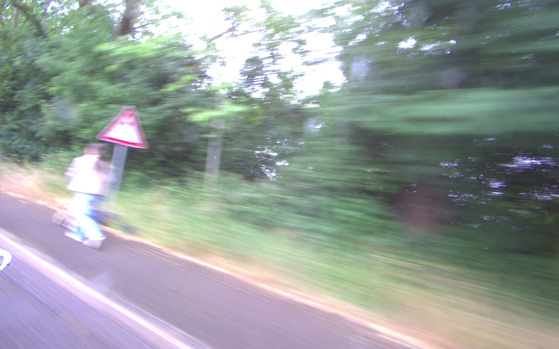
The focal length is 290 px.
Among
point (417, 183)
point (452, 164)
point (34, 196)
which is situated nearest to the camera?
point (452, 164)

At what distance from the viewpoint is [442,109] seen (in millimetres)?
2757

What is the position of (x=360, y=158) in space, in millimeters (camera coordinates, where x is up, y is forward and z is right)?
(411, 5275, 1462)

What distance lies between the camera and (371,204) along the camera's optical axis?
16.7 ft

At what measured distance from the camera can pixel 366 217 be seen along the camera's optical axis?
195 inches

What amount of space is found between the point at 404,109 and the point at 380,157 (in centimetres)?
233

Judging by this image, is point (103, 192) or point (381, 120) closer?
point (381, 120)

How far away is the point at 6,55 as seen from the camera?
34.3ft

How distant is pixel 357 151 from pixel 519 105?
2964 millimetres

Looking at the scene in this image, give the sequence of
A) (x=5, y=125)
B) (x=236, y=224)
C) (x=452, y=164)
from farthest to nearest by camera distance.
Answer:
1. (x=5, y=125)
2. (x=236, y=224)
3. (x=452, y=164)

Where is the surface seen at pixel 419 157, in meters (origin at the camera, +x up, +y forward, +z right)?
(0.28, 3.30, 1.60)

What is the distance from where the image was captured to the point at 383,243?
438 cm

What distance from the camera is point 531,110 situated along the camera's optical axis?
2466 mm

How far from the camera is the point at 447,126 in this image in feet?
8.96

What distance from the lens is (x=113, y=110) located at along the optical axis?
7989 mm

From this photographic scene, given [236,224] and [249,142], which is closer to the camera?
[236,224]

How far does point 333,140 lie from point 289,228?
243 centimetres

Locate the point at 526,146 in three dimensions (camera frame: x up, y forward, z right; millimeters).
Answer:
(297, 2482, 2123)

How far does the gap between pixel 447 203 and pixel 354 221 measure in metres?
1.58

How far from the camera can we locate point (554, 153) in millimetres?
2443

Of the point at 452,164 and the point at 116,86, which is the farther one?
the point at 116,86

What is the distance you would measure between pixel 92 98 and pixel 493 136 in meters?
10.1

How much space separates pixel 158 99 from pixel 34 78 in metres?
6.62
